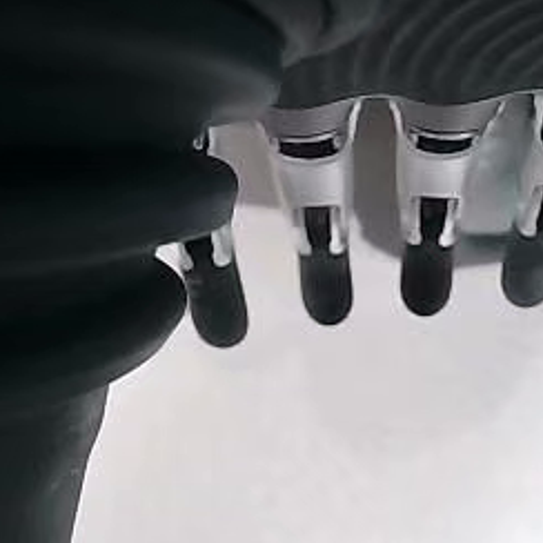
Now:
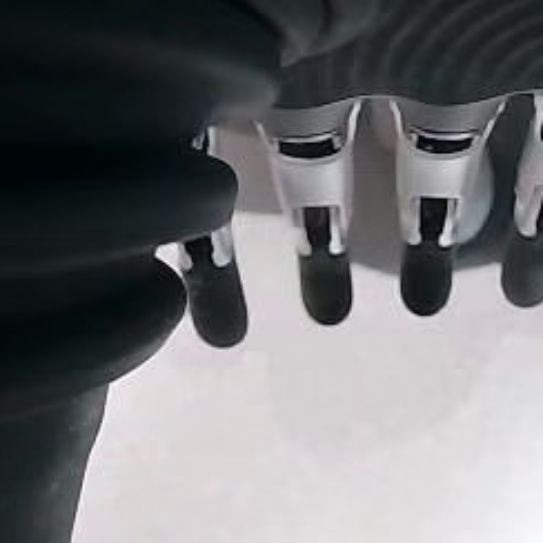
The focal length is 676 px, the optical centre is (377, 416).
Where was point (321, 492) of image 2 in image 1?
[369, 494]
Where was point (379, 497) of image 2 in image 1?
[429, 498]
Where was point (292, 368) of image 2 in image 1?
[334, 366]
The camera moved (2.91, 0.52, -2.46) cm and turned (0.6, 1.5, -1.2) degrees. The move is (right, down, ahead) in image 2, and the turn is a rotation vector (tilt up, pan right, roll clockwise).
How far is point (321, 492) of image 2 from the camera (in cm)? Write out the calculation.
Same point in image 1: (369, 494)
Lens distortion: small
Without the rotation = (369, 494) rotated by (-0.6, -1.5, 1.2) degrees = (350, 501)
Parallax in x = 350 - 321 = 29 px
Pixels from centre = 350 - 377 = -27 px
Depth = (focal length × move right - pixels from centre × move ahead) / parallax = (676 × 2.91 - (-27) × (-2.46)) / 29 = (1967.16 - 66.42) / 29 = 1900.74 / 29 = 65.5 cm
